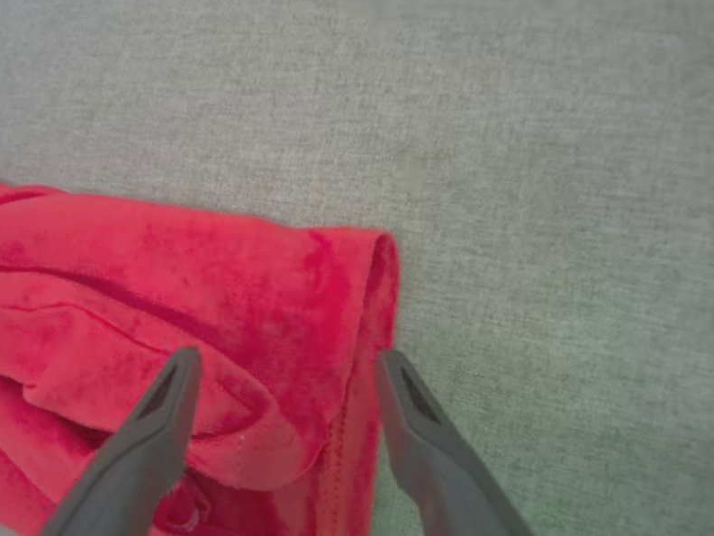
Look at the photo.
How far does the point at (x=24, y=383) sit from the point at (x=515, y=204) (cm)?
16.7 cm
Find the real distance, not the image one, between the point at (x=621, y=56) and the point at (x=593, y=313). (Unit: cm)
7.8 cm
Estimate the distance between the camera and the point at (x=114, y=237). (Unit: cm)
13.9 cm
From where this photo was taken, how far away is the point at (x=515, y=204) (cm)?
13.9 cm
